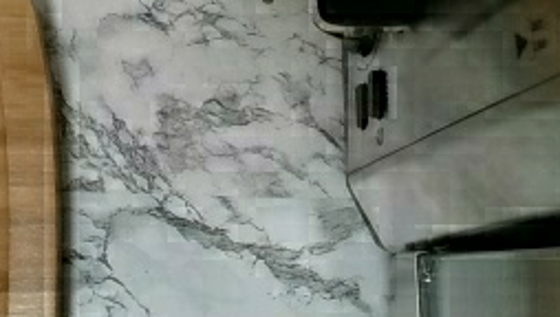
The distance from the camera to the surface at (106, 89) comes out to 27 centimeters.
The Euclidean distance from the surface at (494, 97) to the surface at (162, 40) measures 16 centimeters.
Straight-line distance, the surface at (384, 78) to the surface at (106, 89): 11 centimeters.
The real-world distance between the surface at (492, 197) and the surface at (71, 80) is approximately 17 centimeters.
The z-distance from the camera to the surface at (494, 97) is 16 centimeters.
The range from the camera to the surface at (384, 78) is 22 centimeters.
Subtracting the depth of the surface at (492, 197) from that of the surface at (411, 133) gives 3 centimeters.
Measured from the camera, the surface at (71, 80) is 27 centimeters away.
